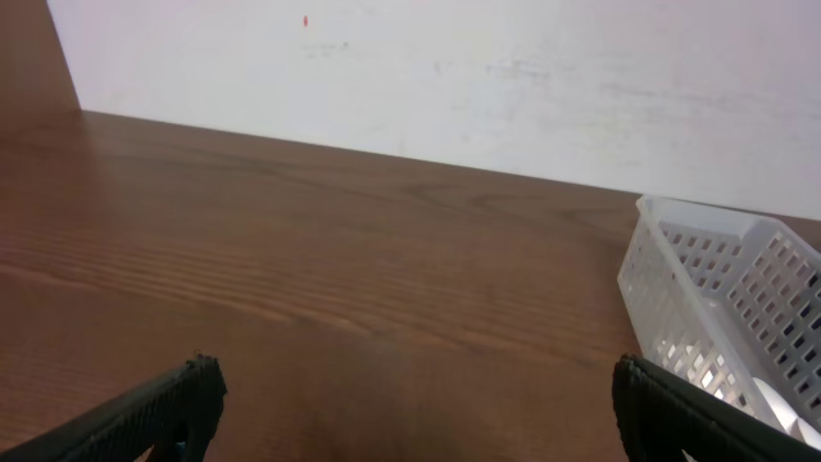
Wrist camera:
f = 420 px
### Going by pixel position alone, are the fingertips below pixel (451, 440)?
no

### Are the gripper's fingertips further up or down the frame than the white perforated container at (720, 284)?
down

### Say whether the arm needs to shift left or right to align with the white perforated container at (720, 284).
right

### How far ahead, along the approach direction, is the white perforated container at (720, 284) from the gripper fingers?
10.8 in

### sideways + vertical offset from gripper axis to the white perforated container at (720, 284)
right 11.9 in, then down 6.0 in

